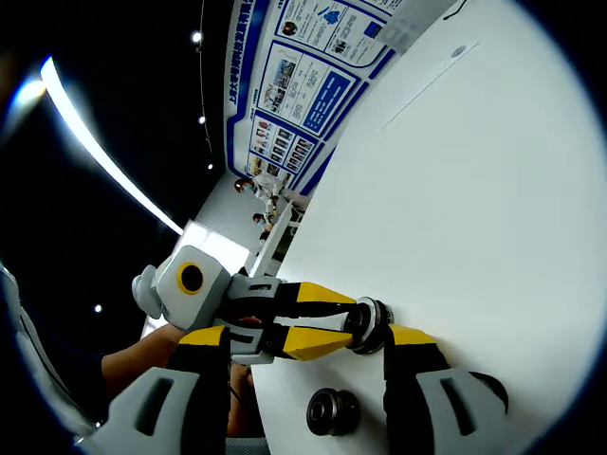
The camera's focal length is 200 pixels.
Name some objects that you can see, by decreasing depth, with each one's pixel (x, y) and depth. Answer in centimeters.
1. blue and white poster: [285, 147], 299.7 cm
2. blue and white poster: [303, 90], 192.0 cm

